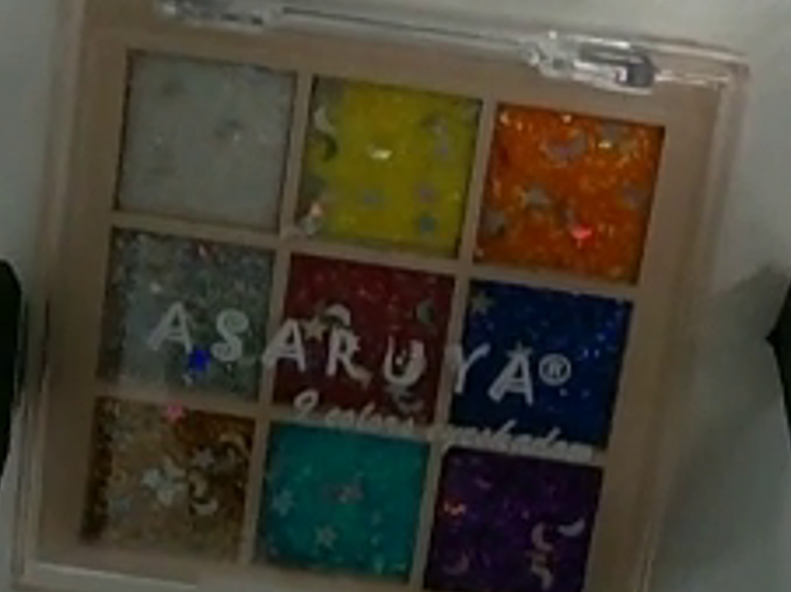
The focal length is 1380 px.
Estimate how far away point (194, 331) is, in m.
0.148
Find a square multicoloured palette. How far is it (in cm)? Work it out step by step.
Position in the image: (383, 317)
Opposite edges: (44, 283), (679, 363)
Size in pixels = √((679 - 44)² + (363 - 283)²) = 640 px
Actual size ≈ 6.9 cm
Distance from the camera = focal length × actual size / size in pixels = 1380 × 6.9 / 640 = 14.9 cm
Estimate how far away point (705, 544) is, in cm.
15.5
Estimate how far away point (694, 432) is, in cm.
15.2
